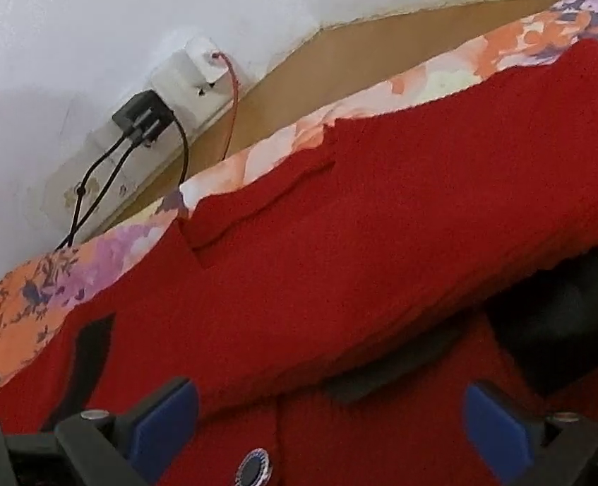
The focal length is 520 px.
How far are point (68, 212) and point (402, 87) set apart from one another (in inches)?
14.44

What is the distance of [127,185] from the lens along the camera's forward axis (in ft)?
1.841

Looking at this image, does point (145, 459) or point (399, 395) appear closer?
point (145, 459)

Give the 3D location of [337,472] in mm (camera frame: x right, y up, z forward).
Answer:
(13, -85, 184)

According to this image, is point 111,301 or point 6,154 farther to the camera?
point 6,154

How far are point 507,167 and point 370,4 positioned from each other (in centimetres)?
43.7

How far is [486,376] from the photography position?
178mm

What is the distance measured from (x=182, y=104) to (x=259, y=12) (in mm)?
166

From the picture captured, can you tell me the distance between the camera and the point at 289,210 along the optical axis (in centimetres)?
34.2

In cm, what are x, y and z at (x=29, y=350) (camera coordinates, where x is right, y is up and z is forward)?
(-24.3, -9.3, 42.2)

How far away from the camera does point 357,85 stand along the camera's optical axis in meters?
0.479

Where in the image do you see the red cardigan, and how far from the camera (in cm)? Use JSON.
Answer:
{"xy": [402, 218], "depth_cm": 25.6}

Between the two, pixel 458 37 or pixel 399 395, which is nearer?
pixel 399 395

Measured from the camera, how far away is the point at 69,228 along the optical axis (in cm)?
53.3

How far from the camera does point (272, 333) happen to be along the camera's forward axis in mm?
251

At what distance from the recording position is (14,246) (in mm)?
505

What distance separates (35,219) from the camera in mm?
514

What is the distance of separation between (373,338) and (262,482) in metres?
0.072
